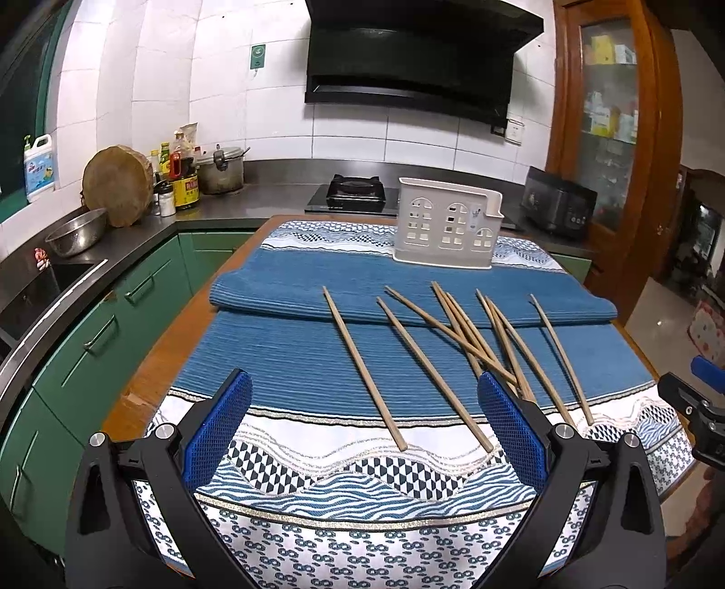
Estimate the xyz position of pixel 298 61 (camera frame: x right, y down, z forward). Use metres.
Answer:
(-0.292, -1.014, 0.888)

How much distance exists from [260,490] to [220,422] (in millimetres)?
142

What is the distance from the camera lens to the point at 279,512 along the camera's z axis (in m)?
0.15

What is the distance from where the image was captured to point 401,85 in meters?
0.93

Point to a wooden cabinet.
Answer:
(616,113)

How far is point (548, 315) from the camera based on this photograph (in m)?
0.36

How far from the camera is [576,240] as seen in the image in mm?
874

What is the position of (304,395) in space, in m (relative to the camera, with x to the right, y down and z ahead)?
(-0.059, 0.099, 0.254)

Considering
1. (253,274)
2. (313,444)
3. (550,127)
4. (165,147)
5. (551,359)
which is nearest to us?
(313,444)

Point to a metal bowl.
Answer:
(77, 230)

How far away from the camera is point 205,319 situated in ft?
1.10

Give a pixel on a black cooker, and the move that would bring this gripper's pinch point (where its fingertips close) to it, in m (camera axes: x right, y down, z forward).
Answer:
(559,206), offset (0.714, -0.353, 0.681)

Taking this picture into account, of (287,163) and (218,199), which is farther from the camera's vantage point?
(287,163)

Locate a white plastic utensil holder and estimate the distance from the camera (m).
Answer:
[446, 229], 0.456 m

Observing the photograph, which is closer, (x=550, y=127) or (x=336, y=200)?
(x=336, y=200)

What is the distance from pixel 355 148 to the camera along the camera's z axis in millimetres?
1129

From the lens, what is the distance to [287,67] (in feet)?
2.95

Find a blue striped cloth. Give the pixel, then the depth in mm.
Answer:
(290, 357), 295 mm

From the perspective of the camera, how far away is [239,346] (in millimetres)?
299

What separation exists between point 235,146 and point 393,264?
3.620 ft

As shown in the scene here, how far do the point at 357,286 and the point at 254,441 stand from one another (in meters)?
0.27

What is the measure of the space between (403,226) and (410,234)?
0.02 metres

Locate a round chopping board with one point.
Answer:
(119, 186)
